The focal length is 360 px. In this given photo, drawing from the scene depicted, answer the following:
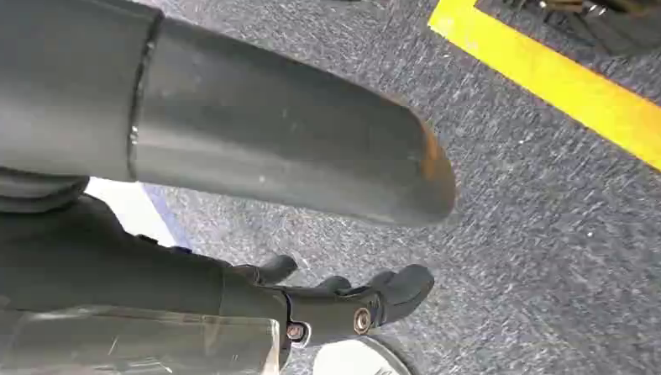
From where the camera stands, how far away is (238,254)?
118.7 cm

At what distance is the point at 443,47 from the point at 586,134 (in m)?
0.275

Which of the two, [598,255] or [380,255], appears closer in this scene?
[598,255]

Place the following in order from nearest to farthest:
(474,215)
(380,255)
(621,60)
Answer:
1. (621,60)
2. (474,215)
3. (380,255)

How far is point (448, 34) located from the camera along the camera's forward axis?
0.638 metres

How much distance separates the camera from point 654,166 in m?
0.477

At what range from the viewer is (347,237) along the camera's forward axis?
0.866 meters

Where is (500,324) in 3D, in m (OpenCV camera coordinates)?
(0.307, 0.248, 0.646)

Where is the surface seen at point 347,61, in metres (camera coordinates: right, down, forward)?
(0.037, -0.274, 0.794)

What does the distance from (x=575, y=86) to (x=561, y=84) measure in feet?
0.062

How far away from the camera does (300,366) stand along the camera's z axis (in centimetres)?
102.5

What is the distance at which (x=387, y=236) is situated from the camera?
2.585ft

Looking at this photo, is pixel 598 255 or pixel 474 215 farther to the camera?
pixel 474 215

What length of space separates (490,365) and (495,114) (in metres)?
0.458

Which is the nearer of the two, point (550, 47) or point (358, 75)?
point (550, 47)

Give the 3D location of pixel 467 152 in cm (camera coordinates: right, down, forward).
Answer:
(24.4, -6.2, 64.4)

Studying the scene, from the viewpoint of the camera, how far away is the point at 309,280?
0.978m

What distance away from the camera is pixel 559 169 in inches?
21.71

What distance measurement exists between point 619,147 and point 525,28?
224 mm

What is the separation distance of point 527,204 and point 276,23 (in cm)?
72.6

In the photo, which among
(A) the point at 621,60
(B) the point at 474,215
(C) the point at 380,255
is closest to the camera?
(A) the point at 621,60

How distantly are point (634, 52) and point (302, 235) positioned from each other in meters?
0.755

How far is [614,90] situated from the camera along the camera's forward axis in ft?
1.622
